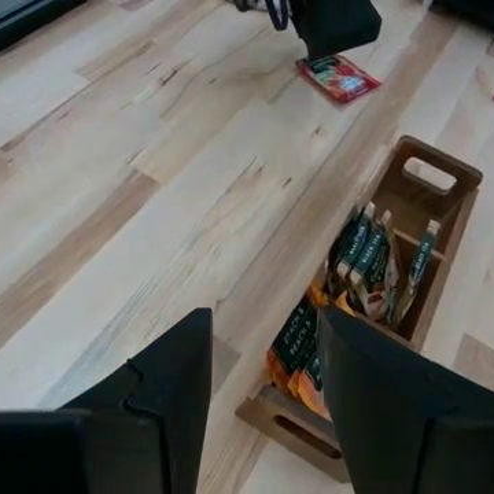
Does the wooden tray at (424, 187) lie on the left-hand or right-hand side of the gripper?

I'd say right.

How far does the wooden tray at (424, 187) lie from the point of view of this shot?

Around 36.8 centimeters.

